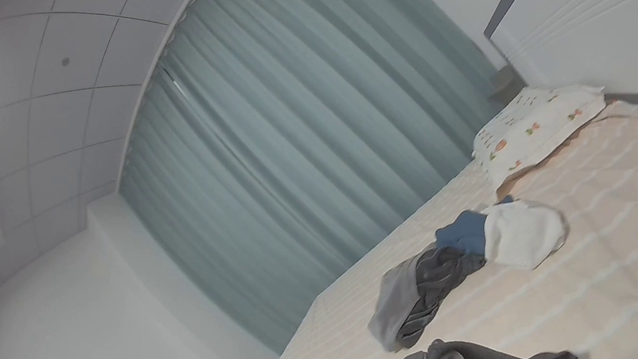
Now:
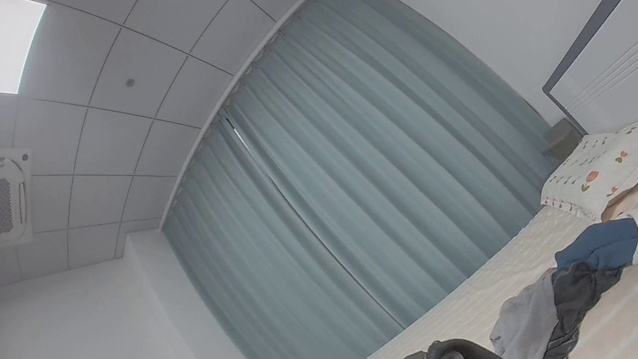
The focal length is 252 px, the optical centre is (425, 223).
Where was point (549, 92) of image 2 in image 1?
[490, 37]
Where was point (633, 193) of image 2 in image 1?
[536, 169]
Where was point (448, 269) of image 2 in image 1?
[386, 211]
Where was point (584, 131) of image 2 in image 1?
[524, 82]
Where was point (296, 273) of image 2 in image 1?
[248, 219]
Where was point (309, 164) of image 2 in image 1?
[248, 111]
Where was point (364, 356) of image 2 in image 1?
[319, 292]
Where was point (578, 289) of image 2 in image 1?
[442, 271]
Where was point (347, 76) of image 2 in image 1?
[282, 15]
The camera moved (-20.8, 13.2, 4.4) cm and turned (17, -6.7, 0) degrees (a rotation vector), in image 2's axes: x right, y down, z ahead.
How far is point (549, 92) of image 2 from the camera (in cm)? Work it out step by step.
Match in image 1: (490, 37)
Lens distortion: too large to triangulate
Estimated depth ≈ 114.9 cm
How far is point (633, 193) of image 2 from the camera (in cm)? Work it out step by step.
Match in image 1: (536, 169)
Lens distortion: too large to triangulate
Estimated depth ≈ 58.8 cm
